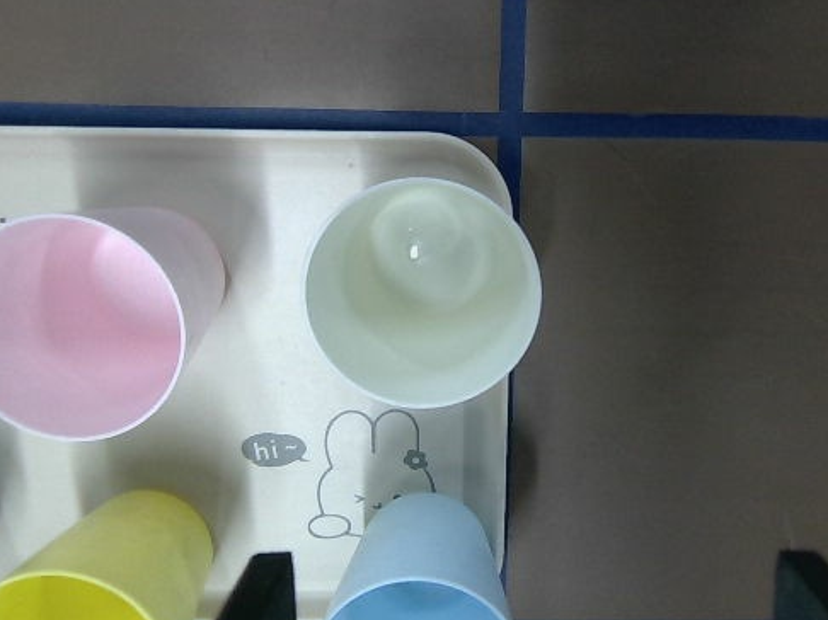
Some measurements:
Is there more horizontal room between the pink cup and the right edge of the photo than between it and the left edge?
Yes.
Before grasping, the arm should get the pink cup into the image centre. Should the camera yaw right or left?
Left.
